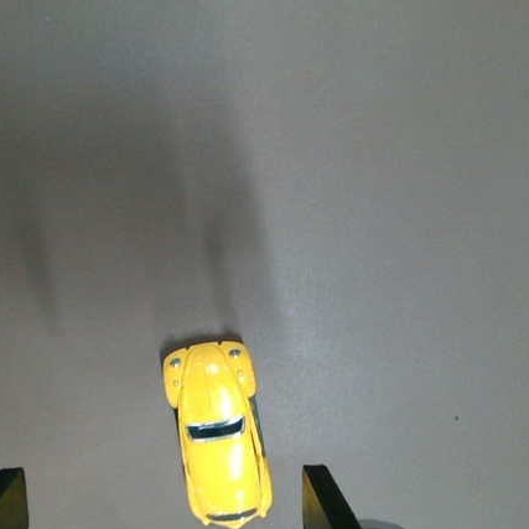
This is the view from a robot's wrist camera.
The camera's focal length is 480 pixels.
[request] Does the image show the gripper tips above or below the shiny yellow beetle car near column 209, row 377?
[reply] Below
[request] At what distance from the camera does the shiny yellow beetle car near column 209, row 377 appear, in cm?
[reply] Around 23 centimetres
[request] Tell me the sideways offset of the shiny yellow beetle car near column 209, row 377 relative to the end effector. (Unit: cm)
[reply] Right by 2 centimetres
